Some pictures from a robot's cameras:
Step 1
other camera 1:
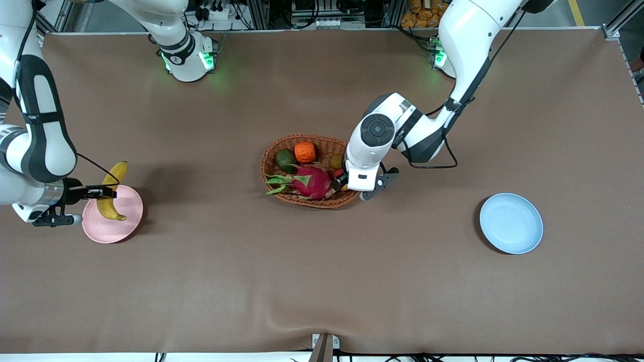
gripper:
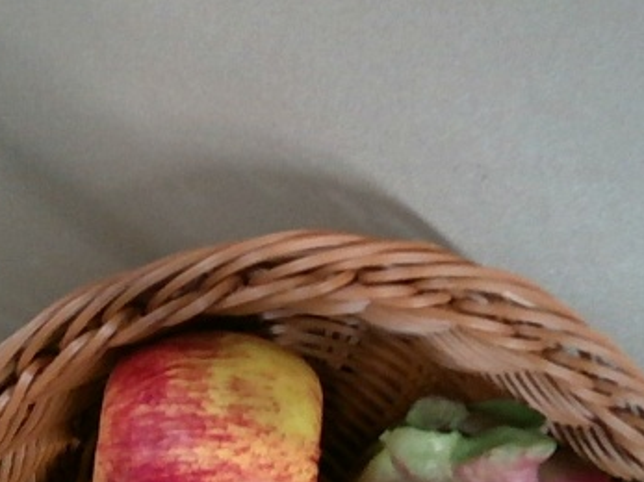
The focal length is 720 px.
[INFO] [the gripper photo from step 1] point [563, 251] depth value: 0.26 m
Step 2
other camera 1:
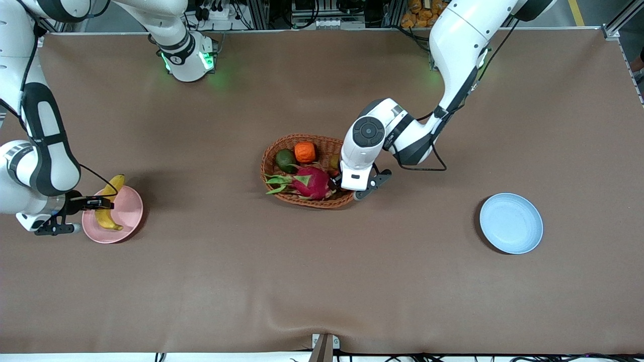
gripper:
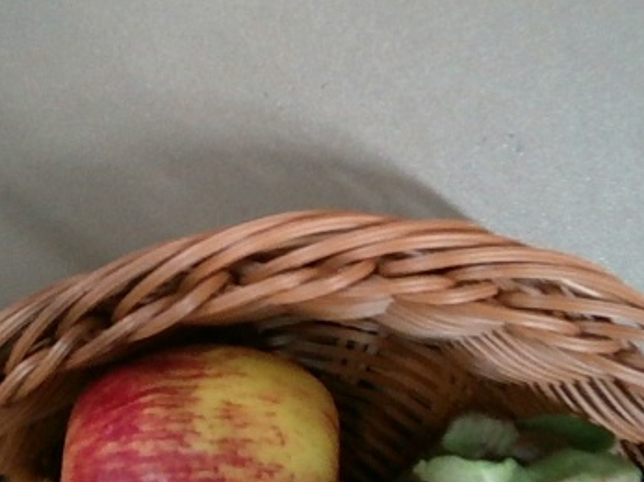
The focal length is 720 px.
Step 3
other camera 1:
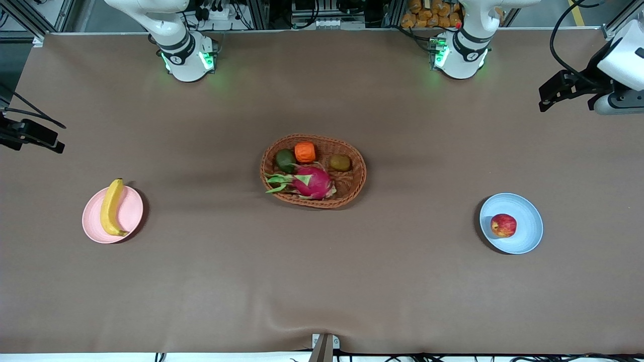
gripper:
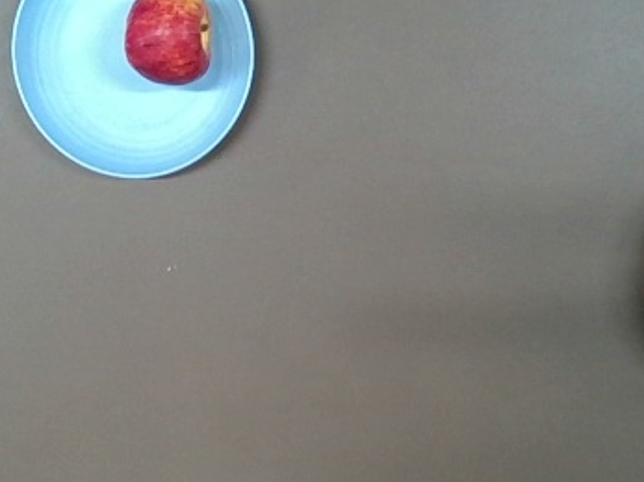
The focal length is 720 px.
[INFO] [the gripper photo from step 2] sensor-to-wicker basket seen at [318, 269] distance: 0.14 m
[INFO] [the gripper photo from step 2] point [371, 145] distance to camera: 0.20 m
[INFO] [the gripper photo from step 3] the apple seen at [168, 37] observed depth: 0.52 m
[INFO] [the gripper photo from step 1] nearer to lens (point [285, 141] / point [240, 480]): Point [240, 480]
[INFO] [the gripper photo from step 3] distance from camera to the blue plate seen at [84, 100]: 0.59 m
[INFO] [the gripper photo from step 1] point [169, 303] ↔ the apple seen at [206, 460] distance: 0.04 m
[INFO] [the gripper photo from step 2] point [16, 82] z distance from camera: 0.19 m
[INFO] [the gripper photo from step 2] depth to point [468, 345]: 0.18 m
